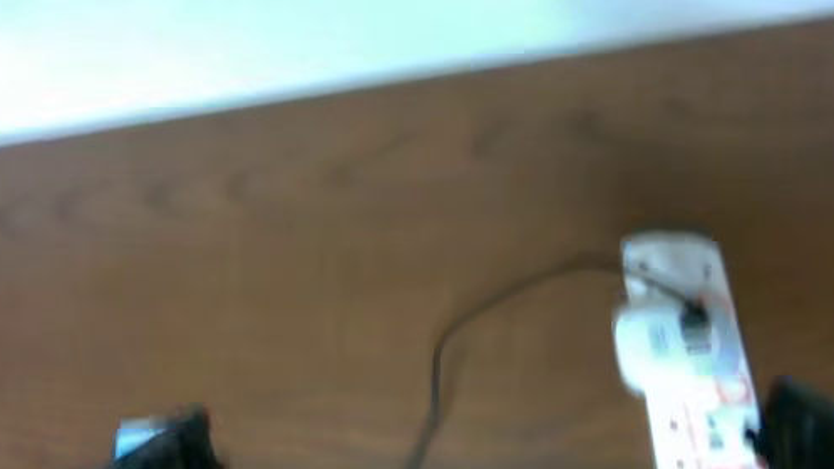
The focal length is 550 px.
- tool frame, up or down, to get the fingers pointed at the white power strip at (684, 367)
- down
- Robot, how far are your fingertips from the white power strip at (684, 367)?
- 254 millimeters
